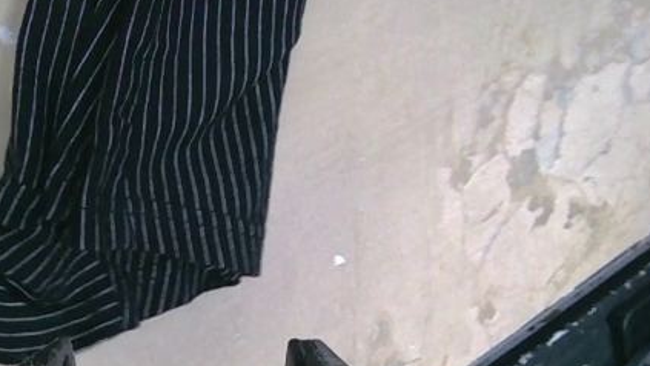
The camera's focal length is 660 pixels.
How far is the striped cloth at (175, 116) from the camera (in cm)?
22.8
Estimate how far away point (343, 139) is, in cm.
28.3
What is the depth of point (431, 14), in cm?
29.2
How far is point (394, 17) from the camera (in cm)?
28.2
